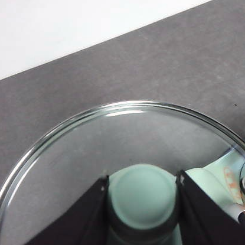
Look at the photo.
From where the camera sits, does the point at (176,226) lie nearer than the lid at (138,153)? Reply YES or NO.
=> YES
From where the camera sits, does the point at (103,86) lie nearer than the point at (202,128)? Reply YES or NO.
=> NO
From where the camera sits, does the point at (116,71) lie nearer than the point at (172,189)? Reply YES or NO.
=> NO
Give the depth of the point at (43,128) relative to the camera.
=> about 48.4 cm
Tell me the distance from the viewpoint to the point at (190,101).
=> about 49.8 cm
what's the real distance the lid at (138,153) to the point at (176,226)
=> about 6.5 cm
